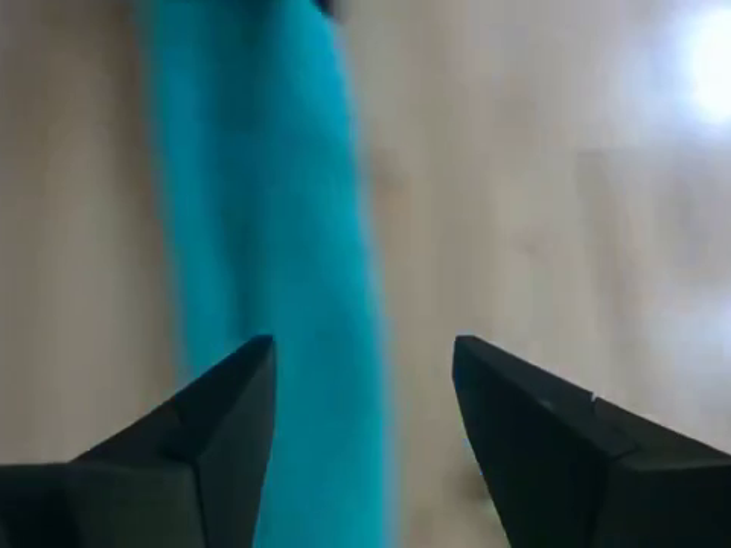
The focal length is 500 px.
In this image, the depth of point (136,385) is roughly 16.9 cm.
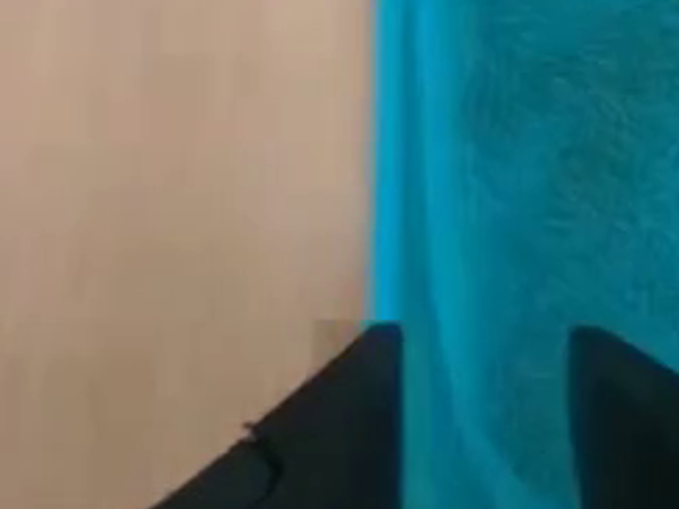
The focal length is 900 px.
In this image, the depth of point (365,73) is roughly 13.5 cm.
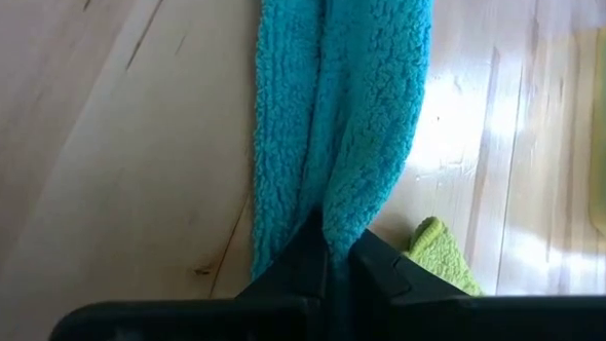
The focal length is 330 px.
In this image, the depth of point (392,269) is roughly 6.8 cm.
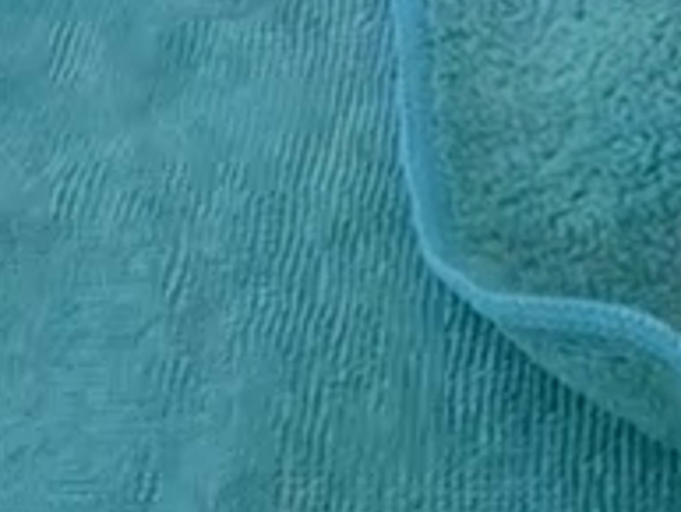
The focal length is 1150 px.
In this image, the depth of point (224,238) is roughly 20.4 cm.
